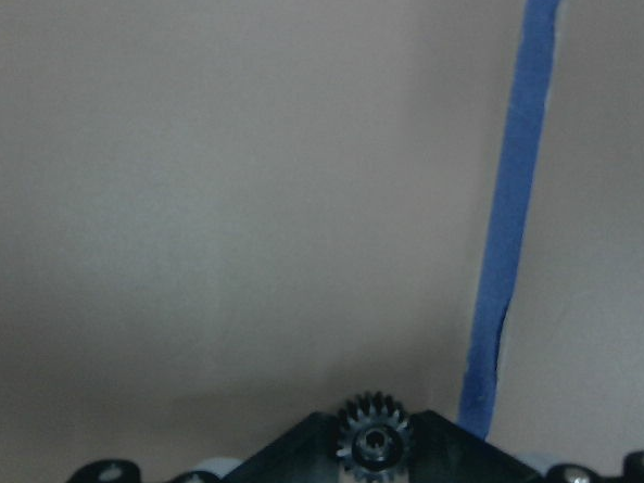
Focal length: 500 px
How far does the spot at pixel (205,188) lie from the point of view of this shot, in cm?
about 13.5 cm
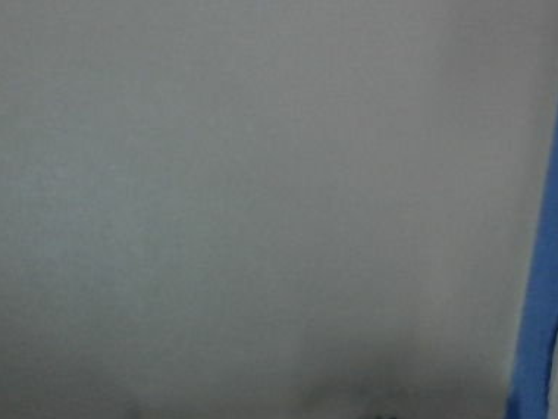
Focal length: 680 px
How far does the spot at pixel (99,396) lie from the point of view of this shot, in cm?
about 15.3 cm
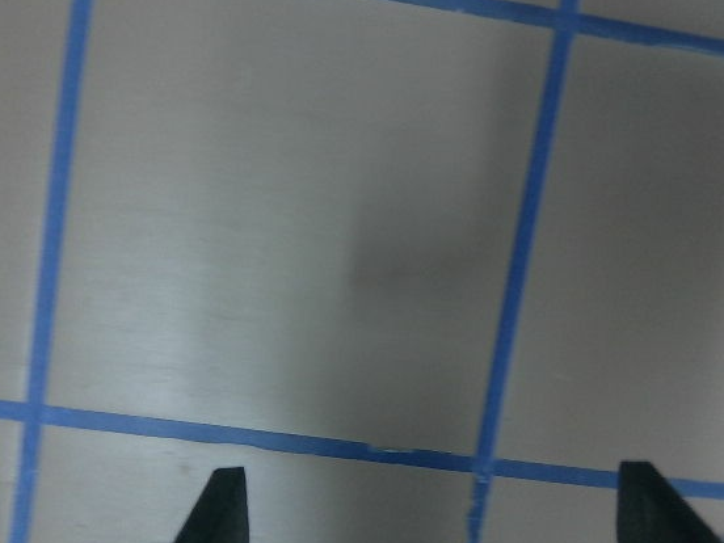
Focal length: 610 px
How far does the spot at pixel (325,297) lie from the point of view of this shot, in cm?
about 32.2 cm
